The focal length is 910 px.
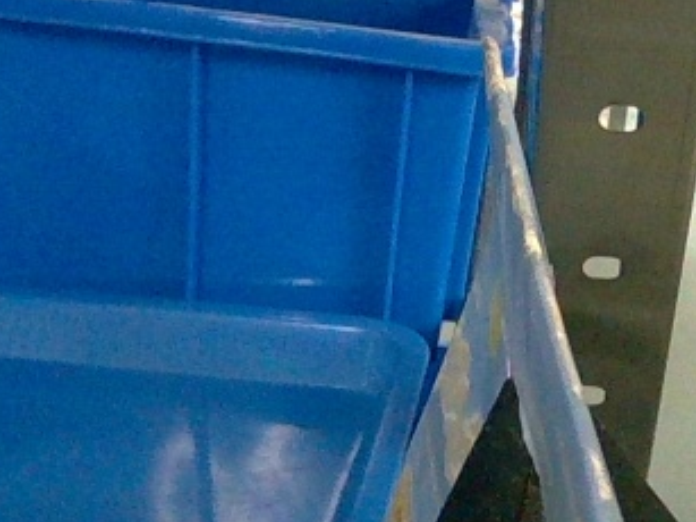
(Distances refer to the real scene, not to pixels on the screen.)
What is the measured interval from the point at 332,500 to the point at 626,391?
0.137 m

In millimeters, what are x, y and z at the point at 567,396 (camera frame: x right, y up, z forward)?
(21, -13, 86)

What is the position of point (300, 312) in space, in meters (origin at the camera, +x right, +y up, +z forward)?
(-0.023, -0.025, 0.465)

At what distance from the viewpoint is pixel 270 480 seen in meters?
0.388

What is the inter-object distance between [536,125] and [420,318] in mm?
219

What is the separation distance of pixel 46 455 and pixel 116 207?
0.410 ft

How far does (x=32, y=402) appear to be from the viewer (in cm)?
43.6

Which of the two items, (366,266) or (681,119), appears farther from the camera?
(366,266)

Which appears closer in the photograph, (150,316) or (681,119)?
(681,119)

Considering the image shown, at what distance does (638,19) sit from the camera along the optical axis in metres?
0.237

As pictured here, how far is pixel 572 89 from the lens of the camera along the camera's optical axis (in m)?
0.250

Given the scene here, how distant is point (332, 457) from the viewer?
402 mm

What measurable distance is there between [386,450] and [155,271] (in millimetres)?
170

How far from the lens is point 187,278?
470 millimetres

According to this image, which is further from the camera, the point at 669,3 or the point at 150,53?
the point at 150,53

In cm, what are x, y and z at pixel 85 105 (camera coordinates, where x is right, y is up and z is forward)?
(-12.3, 7.4, 44.5)

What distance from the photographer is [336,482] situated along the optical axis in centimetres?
38.7

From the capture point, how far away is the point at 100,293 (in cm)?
48.3

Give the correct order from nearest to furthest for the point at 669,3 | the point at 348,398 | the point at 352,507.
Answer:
the point at 669,3 < the point at 352,507 < the point at 348,398

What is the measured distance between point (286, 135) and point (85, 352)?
14.8cm

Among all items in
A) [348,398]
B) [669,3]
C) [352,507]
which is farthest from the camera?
[348,398]

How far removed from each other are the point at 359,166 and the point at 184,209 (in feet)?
0.293

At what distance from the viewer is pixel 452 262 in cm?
46.1
